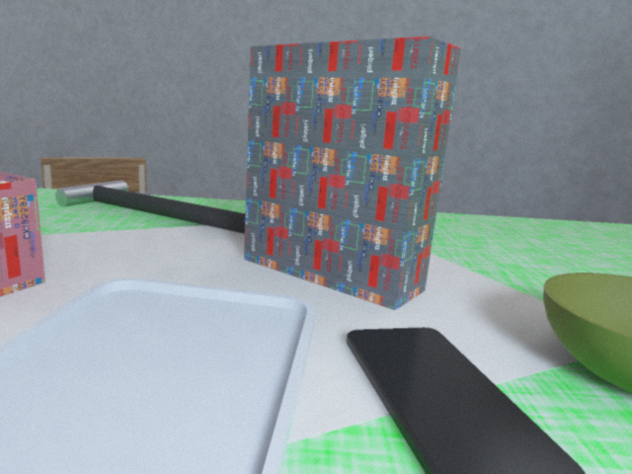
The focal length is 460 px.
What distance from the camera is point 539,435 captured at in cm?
22.7

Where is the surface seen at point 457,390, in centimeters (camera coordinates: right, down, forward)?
(7.8, 8.5, 25.8)

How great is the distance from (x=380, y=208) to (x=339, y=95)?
97 millimetres

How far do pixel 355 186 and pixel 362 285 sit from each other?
8.4 centimetres

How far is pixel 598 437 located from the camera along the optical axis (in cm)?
24.4

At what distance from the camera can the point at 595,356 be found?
0.894 feet

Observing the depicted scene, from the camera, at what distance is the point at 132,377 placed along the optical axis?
24.9cm

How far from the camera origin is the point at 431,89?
33.8 cm

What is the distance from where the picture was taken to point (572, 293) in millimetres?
351

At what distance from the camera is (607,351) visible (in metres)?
0.263

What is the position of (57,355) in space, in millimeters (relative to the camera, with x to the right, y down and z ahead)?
(-155, 71, 264)

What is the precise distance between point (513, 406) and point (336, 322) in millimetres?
134

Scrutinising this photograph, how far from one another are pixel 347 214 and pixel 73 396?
0.241 meters

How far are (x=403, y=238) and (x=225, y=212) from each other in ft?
0.898

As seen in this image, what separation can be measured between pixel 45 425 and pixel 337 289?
9.84 inches

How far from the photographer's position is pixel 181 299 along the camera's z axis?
354mm

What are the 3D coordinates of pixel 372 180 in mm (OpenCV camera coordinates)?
(44, -45, 366)

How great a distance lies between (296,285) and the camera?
1.347 ft
